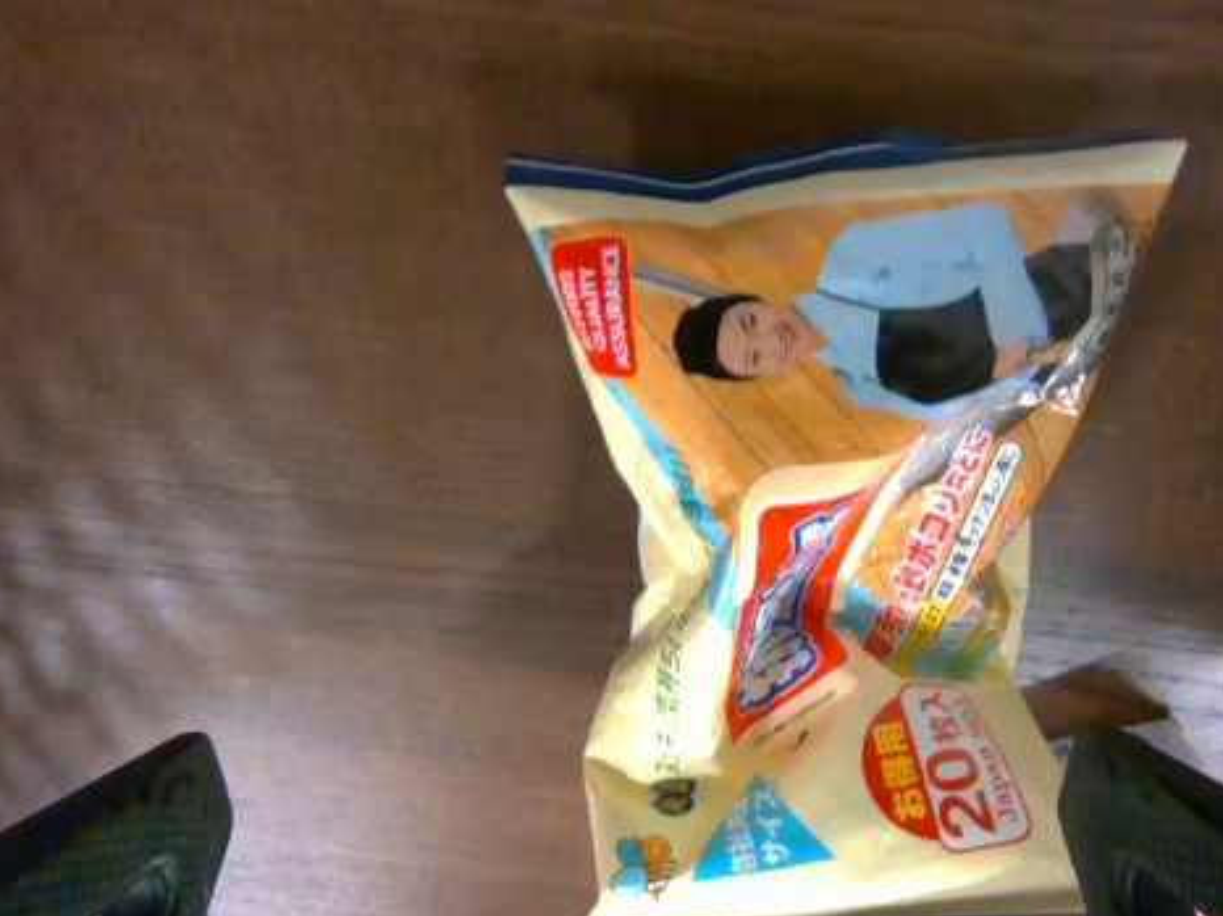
**How wide does the hand have to open to take the red label at column 586, row 261? I need it in centimetres.**
1.4 centimetres

**What's the real length of the red label at column 586, row 261, longest dimension? I need it in centimetres.**
2.6 centimetres

**What is the distance between the camera and the bag at column 838, row 303? I need it in centimetres.**
16.9 centimetres

**What distance is the red label at column 586, row 261 from the camera at? I need it in centimetres.**
17.1 centimetres

